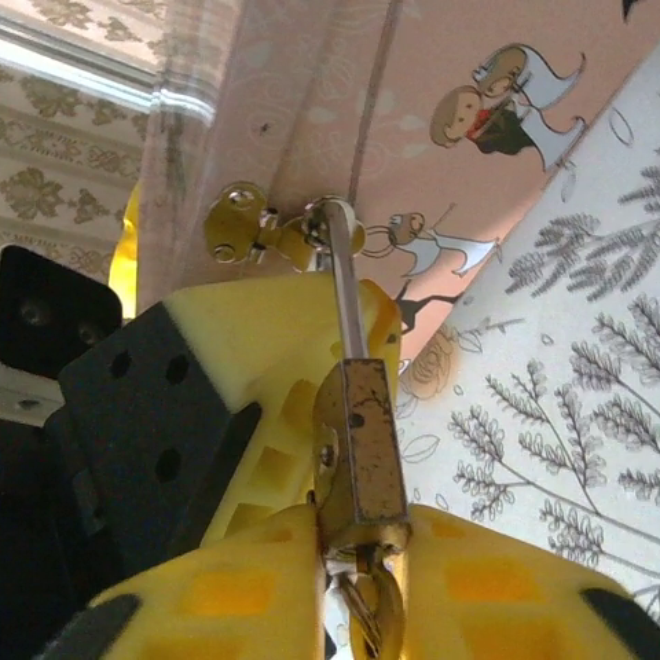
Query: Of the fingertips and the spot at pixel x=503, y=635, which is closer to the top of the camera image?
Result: The fingertips are closer to the top edge than the spot at pixel x=503, y=635.
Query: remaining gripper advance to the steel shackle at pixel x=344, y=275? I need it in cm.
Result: Roughly 3.1 cm.
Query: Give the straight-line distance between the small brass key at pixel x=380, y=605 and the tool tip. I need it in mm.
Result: Around 14 mm, I'd say.
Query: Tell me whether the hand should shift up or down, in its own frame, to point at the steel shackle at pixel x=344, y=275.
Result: It's up.
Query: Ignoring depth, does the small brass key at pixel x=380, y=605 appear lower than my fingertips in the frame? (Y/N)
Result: Y.
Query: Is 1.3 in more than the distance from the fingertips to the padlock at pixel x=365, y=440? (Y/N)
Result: Y
